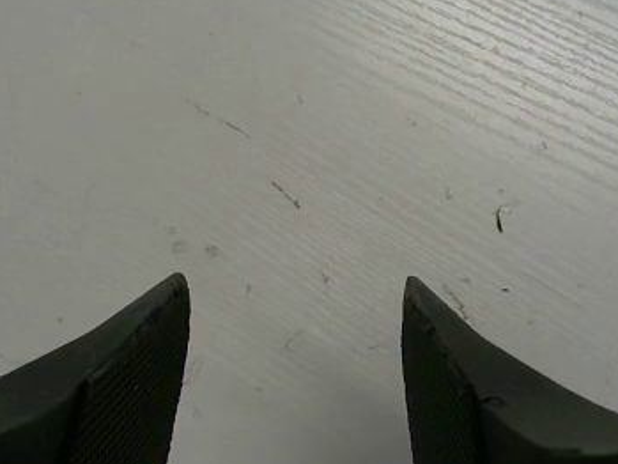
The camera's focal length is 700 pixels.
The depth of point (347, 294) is twenty-seven centimetres.
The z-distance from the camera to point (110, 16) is thirty-one centimetres.
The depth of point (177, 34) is thirty centimetres.
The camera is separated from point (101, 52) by thirty-one centimetres.
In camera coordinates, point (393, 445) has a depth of twenty-seven centimetres.
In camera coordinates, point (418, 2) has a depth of twenty-six centimetres.
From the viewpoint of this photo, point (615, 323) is twenty-five centimetres away.
